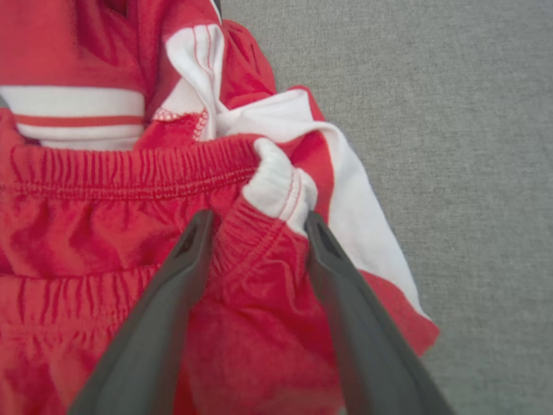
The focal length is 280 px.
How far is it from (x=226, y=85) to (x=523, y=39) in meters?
0.145

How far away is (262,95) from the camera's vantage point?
124 millimetres

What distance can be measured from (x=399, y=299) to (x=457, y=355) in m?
0.037

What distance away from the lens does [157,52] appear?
11.1 centimetres

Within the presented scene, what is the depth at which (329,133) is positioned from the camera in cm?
10.2

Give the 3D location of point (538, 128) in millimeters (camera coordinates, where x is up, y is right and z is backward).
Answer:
(34, 112, -118)

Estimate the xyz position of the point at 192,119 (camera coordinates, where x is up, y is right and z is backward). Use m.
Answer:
(0.036, -0.035, -0.114)

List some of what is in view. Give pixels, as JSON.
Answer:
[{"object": "crumpled red-and-white garment", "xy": [70, 230]}]

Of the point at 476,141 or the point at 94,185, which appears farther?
the point at 476,141

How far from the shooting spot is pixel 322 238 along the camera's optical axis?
0.295ft

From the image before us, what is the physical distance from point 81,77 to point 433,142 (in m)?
0.141

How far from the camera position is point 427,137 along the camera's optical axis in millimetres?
127

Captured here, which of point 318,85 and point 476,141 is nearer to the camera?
point 476,141

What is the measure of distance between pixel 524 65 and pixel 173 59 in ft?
0.514

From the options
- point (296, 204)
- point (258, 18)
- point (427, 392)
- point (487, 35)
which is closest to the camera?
point (427, 392)

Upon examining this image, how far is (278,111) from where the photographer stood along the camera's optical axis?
0.352 ft

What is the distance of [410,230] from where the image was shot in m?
0.118

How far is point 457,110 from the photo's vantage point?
0.127 metres
